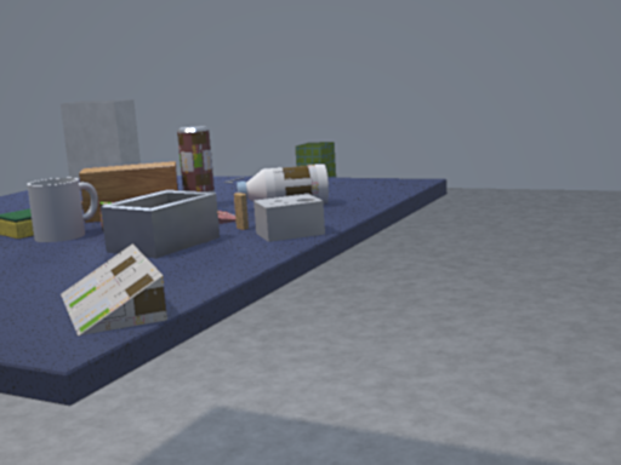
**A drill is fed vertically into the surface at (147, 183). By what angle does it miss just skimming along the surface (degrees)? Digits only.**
0

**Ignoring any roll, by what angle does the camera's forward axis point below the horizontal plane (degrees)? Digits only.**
12

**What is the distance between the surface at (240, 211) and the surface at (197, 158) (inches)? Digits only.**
8.4

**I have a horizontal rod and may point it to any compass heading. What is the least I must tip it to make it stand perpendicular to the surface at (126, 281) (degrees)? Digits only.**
62

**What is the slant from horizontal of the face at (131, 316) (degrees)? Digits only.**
90

